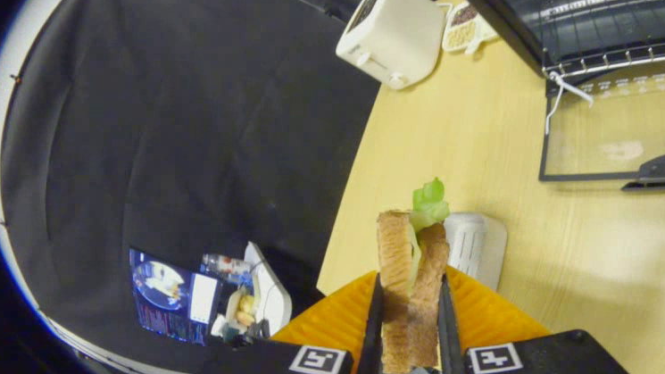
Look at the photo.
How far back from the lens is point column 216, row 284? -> 21.2 inches.
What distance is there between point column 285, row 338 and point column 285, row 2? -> 41.2 inches.
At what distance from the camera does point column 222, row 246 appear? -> 34.7 inches.
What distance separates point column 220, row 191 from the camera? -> 33.9 inches.
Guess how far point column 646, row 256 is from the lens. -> 4.9 inches.
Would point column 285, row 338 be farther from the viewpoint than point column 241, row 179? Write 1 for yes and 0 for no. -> 0
